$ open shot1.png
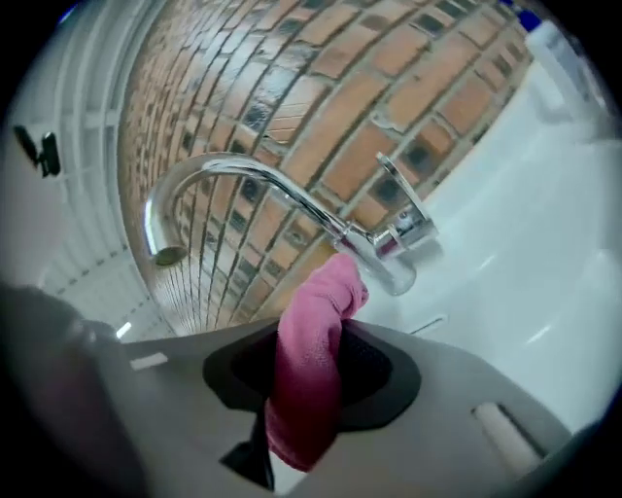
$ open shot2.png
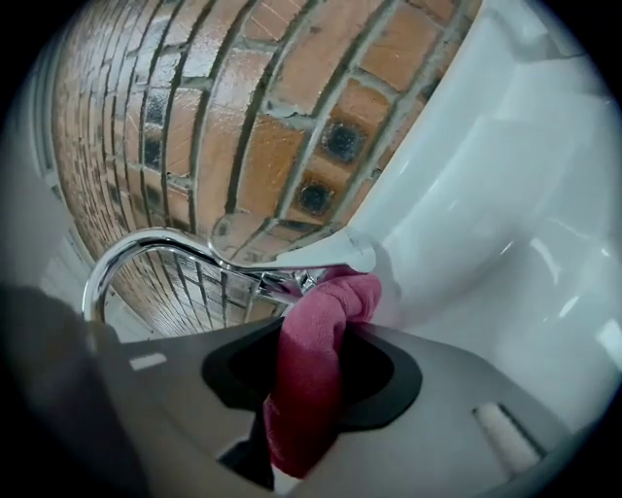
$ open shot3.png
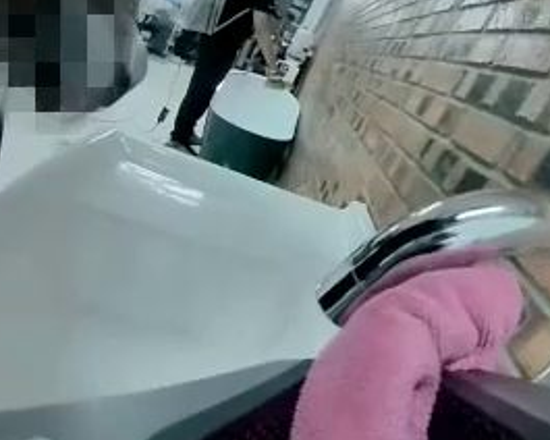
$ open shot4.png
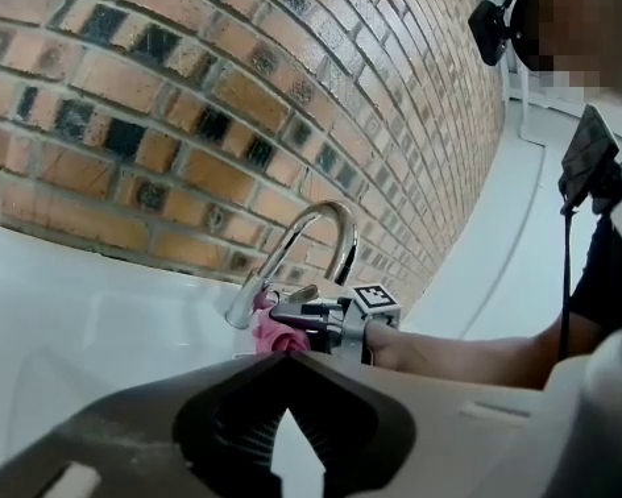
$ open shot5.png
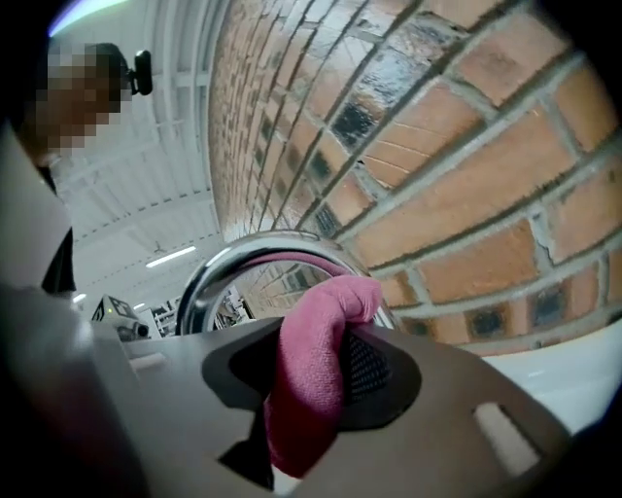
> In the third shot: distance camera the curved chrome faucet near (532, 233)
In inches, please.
Approx. 2.9 inches.
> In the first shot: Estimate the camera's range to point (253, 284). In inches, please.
Approx. 14.6 inches.
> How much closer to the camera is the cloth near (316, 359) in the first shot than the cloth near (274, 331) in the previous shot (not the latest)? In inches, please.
7.7 inches.
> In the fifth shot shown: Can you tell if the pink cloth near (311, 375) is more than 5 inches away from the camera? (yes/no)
No.
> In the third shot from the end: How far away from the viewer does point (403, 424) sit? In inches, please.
Approx. 2.6 inches.
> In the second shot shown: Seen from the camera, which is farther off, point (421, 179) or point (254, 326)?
Point (421, 179).
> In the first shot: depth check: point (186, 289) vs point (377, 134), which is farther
Point (186, 289).
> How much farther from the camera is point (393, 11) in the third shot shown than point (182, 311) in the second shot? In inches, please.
19.5 inches.
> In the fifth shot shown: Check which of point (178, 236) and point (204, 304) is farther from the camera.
Point (178, 236).
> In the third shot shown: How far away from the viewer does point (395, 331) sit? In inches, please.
Approx. 3.2 inches.
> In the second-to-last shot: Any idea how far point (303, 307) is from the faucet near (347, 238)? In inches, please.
Approx. 5.4 inches.
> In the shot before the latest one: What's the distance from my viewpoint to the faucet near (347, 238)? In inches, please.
Approx. 7.8 inches.
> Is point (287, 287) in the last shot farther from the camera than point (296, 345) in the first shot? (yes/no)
Yes.
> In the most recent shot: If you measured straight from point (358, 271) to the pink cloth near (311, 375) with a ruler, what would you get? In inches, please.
Approx. 2.8 inches.
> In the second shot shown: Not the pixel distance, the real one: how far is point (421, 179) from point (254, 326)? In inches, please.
Approx. 6.7 inches.
